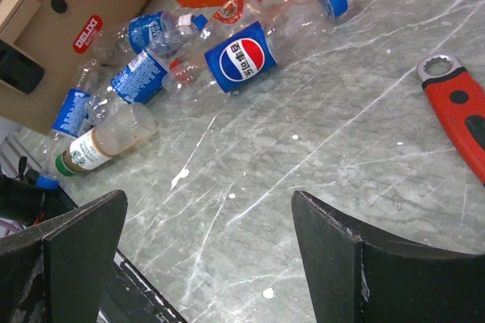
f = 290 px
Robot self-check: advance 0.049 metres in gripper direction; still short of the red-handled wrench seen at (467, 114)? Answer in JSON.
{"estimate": true}

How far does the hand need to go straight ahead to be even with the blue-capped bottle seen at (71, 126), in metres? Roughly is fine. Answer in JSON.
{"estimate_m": 0.27}

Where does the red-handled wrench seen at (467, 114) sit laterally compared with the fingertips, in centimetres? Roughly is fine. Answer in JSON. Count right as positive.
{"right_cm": 21}

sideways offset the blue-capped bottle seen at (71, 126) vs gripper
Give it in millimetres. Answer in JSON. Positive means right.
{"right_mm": -242}

